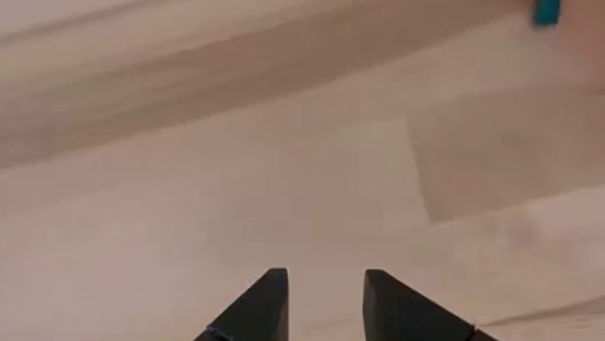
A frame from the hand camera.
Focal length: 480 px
Tell me the distance between the camera and pixel [200, 180]. Answer in mm. No need to be exact.
202 mm
Distance from pixel [200, 180] to pixel [407, 87]? Answer in mm. No need to be exact.
93 mm
Please estimate how far pixel [455, 240] lies from pixel [551, 306]. Answer in mm. No need to be exact.
49 mm
What's the distance to pixel [317, 327] from the camera position? Answer in mm. No need to be exact.
202 mm
Estimate depth: pixel [325, 272]. Answer in mm. No need to be exact.
201 mm
Please tell me the depth of pixel [125, 190] as seen from the camera. Answer in mm. No need to be exact.
203 mm
Estimate depth: pixel [407, 87]. Answer in mm. No need to be exact.
196 mm
What's the distance from my viewpoint to pixel [551, 306]? Answer in mm. No need to be exact.
197 mm
